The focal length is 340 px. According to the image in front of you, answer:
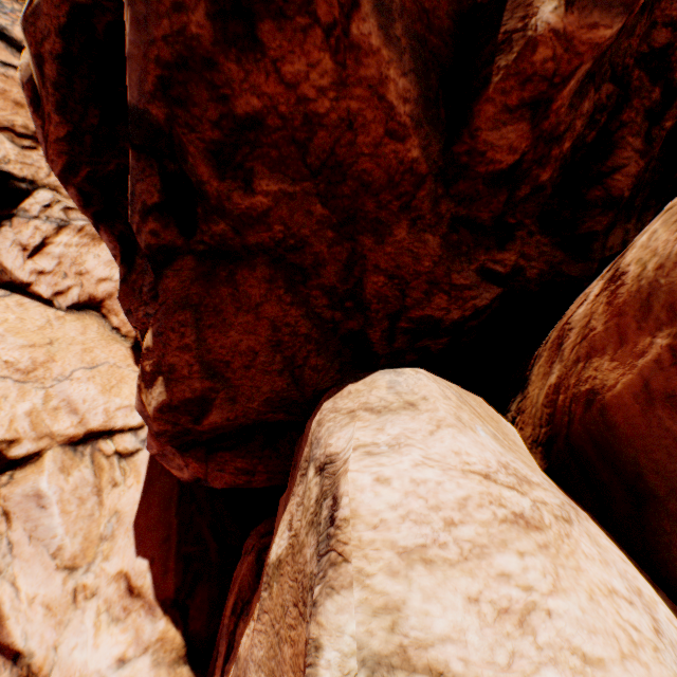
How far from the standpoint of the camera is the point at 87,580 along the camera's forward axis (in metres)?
8.65

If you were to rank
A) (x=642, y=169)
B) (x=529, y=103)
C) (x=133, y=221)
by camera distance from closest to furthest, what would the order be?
(x=529, y=103), (x=133, y=221), (x=642, y=169)

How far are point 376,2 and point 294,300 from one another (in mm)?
2962

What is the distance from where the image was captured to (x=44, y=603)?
332 inches

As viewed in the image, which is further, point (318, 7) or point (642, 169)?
point (642, 169)

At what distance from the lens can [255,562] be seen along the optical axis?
6.21 metres

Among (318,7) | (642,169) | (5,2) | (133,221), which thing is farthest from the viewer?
(5,2)

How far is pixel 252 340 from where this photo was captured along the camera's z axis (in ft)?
14.6

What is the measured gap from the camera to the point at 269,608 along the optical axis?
285 cm

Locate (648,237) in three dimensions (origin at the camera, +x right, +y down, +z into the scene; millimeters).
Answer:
(2130, -693, 2322)

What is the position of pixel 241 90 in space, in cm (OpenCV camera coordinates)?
(-83, -213, 290)

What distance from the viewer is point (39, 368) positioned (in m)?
12.0

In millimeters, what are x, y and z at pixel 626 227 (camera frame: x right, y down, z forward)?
(5199, -1994, 6105)

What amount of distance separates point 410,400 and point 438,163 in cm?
259

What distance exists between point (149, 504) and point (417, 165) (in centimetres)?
1088

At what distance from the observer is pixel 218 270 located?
13.9 feet

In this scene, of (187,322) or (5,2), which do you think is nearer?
(187,322)

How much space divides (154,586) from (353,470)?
352 inches

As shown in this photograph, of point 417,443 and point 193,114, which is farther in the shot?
point 193,114

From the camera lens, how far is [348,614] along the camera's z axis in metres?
1.54

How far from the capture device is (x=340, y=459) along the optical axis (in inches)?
96.2

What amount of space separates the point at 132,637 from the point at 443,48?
1153 centimetres

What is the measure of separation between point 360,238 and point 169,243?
7.45 feet
